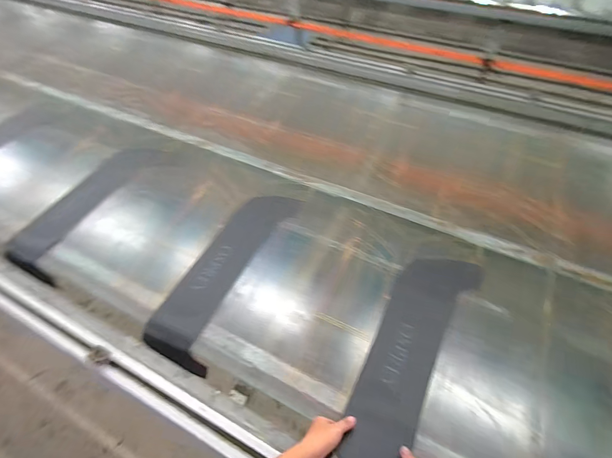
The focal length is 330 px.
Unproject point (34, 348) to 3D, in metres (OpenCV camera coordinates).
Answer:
(-1.189, 0.525, 1.429)

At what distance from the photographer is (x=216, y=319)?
0.79 m

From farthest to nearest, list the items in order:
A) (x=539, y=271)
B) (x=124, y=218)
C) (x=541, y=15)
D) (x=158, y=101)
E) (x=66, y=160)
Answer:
(x=541, y=15), (x=158, y=101), (x=66, y=160), (x=124, y=218), (x=539, y=271)

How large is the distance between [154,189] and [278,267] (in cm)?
48.8

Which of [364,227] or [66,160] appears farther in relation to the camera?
[66,160]

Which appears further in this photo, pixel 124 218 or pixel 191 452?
pixel 191 452

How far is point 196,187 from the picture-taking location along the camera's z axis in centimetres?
103.1

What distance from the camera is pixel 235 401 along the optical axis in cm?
69.9

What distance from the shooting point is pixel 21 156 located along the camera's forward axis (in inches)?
46.30

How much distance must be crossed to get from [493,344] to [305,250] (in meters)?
0.50

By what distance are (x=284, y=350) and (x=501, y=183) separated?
2.675 feet

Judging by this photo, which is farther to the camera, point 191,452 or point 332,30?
point 332,30

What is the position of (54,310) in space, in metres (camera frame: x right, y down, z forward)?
(-0.640, 0.207, 0.829)

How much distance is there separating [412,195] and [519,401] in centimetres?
56.4

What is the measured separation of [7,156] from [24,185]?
136 mm

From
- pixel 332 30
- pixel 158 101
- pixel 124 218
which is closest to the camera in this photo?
pixel 124 218

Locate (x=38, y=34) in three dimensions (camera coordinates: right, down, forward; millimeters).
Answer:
(-1403, -1021, 1707)

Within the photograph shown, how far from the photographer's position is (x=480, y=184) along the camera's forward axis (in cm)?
100.8

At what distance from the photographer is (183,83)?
4.501 ft

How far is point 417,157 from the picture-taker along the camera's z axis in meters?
1.11

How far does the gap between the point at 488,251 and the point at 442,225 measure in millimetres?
140

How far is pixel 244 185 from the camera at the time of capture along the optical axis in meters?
1.02

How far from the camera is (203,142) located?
1.19 metres
